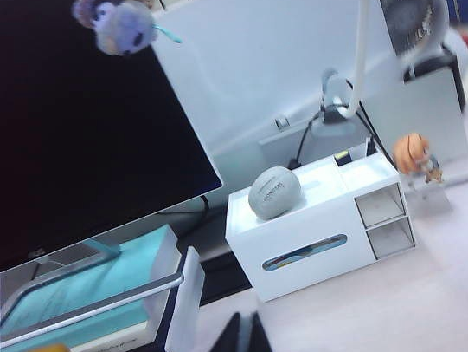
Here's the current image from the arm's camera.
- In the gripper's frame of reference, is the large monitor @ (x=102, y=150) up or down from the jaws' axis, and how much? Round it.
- You'd move 6 inches down.
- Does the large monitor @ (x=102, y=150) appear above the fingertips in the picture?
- Yes.
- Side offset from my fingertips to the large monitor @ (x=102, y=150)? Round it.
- I'd say 8 inches to the left.
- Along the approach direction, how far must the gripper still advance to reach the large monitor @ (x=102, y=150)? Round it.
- About 14 inches.
